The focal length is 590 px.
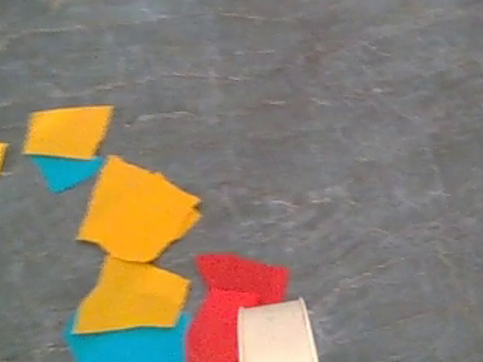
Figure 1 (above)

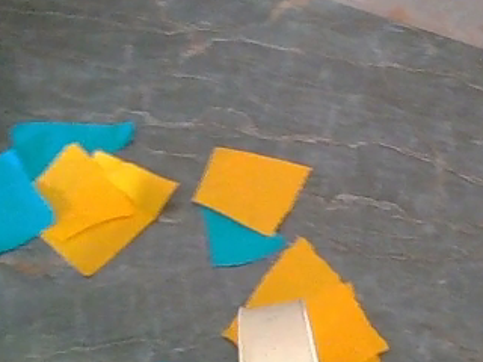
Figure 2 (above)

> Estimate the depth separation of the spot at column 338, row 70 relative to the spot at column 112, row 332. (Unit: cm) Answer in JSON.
{"result_cm": 9.5}
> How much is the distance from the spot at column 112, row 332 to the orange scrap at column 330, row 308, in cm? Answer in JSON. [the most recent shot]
{"result_cm": 10.0}
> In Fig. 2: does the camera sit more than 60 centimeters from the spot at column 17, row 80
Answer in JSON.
{"result": false}
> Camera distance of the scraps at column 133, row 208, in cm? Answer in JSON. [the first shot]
{"result_cm": 37.3}
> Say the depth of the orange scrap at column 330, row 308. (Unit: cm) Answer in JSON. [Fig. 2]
{"result_cm": 27.7}
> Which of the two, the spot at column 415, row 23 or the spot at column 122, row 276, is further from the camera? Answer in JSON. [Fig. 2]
{"result": "spot at column 415, row 23"}
